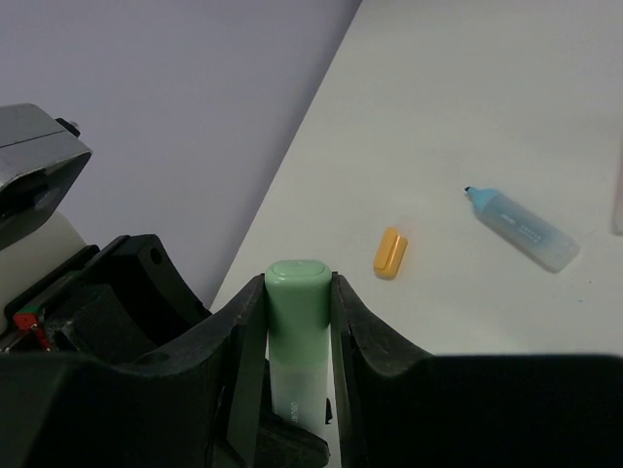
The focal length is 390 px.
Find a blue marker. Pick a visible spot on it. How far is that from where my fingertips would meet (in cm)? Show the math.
Where the fingertips would meet: pixel (299, 286), depth ≈ 14.9 cm
Blue marker: pixel (543, 243), depth ≈ 26.3 cm
Forward = object depth - fingertip depth = 26.3 - 14.9 = 11.4 cm
Right of the fingertips ≈ 16.4 cm
Down from the fingertips ≈ -1.5 cm
Distance = √(forward² + right² + down²) = √(11.4² + 16.4² + (-1.5)²) = 20.0 cm
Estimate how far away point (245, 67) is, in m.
0.549
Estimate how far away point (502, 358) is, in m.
0.034
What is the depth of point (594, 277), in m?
0.243
